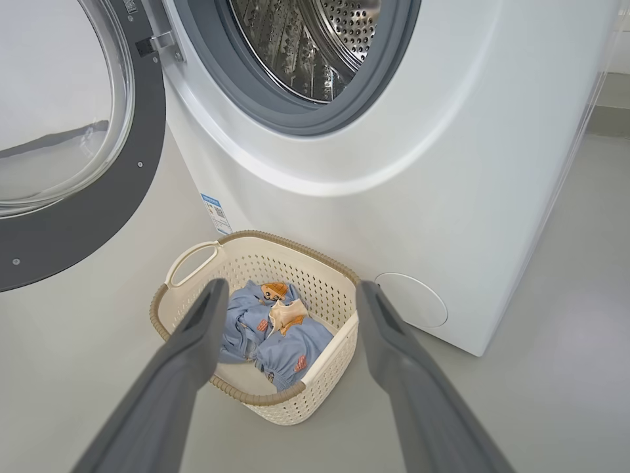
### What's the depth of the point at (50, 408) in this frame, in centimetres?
48.2 centimetres

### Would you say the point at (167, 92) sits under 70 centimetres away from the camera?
Yes

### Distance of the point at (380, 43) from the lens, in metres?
0.281 metres

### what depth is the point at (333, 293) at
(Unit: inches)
19.0 inches

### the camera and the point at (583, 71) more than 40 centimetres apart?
No

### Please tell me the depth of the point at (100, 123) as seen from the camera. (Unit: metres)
0.423 metres

